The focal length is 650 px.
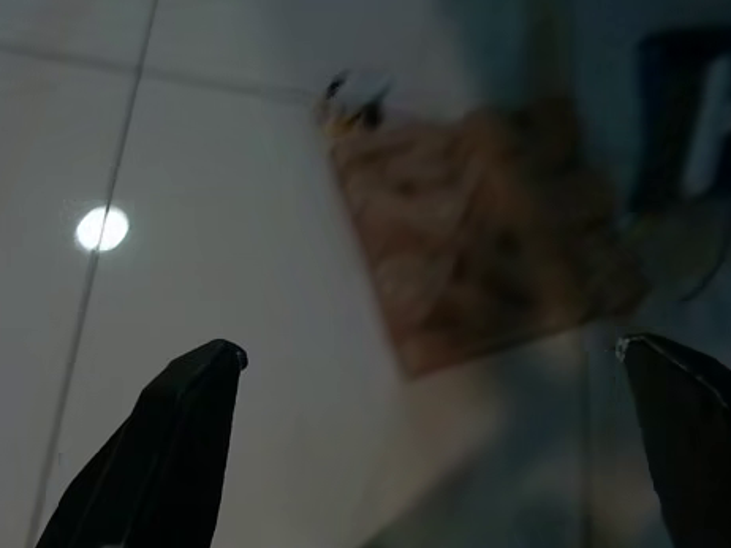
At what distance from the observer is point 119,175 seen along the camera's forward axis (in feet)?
2.540

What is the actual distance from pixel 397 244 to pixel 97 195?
0.363 m

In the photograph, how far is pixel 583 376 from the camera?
818 millimetres

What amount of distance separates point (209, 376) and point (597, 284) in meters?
0.792

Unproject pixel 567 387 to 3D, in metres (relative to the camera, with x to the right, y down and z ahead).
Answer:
(0.256, 0.144, 0.812)

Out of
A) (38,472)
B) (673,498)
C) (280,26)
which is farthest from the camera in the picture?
(280,26)

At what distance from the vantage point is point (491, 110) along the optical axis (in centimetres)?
87.2

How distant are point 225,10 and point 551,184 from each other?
1.622 ft

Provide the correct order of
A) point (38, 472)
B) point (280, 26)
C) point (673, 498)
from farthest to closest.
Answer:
point (280, 26), point (38, 472), point (673, 498)

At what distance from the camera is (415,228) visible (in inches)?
31.02

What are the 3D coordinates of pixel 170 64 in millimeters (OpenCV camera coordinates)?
(-254, -272, 830)

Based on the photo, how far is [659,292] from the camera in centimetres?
85.7

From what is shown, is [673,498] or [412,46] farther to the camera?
[412,46]

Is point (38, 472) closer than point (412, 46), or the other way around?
point (38, 472)

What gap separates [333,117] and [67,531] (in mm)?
797

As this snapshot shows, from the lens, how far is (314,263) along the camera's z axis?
30.84 inches

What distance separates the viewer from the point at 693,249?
88.0 cm

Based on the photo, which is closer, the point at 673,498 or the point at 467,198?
the point at 673,498

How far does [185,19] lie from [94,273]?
1.213 ft

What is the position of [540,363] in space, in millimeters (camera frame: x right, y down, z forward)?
(222, 114, 815)

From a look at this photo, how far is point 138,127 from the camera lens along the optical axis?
79.9 centimetres

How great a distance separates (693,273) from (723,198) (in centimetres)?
13.2

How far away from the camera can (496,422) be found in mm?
782
